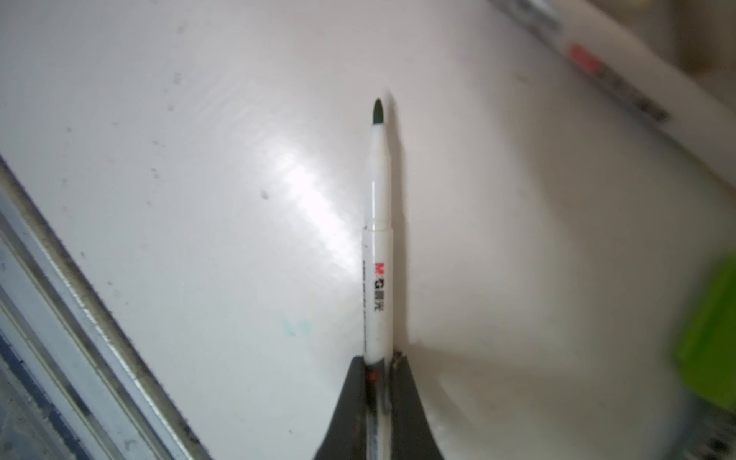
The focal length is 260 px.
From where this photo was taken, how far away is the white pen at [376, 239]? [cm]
About 8.0cm from the camera.
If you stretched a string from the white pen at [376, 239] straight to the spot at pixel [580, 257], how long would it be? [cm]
The distance is about 6.4cm.
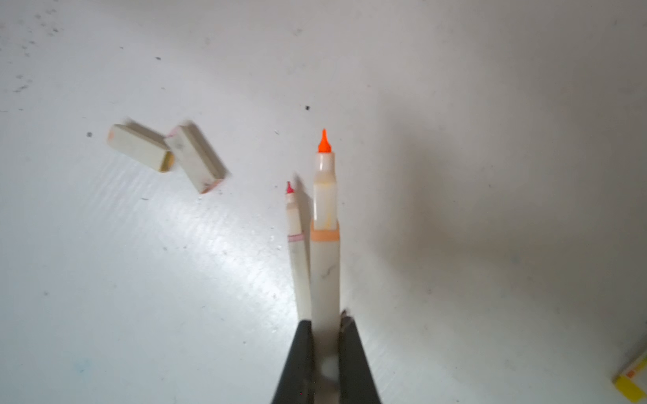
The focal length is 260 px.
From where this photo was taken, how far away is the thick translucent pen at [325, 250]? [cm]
About 8.1cm from the camera.
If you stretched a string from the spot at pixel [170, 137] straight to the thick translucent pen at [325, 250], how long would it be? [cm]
The distance is about 12.1cm.
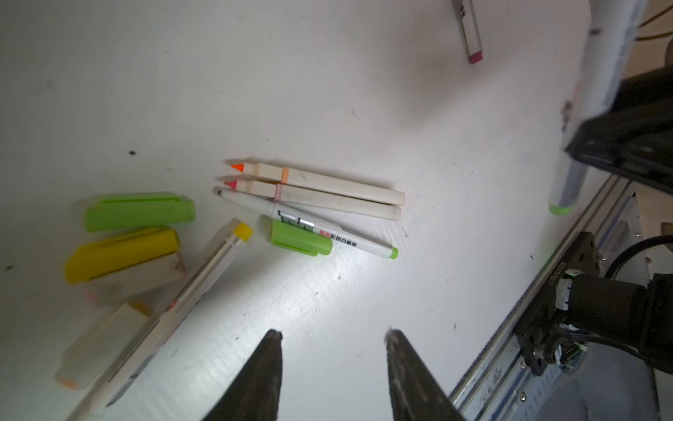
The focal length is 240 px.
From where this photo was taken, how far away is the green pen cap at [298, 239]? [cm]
About 14.6cm from the camera.
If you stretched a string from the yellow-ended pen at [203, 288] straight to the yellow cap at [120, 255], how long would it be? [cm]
The distance is about 3.9cm.
